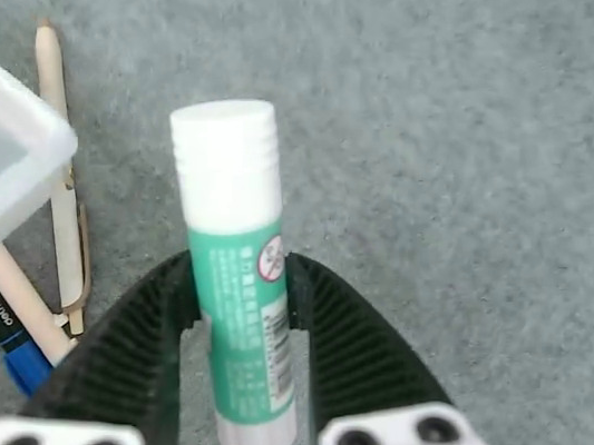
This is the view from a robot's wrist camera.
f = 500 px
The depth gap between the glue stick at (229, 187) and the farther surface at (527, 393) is 190 mm.
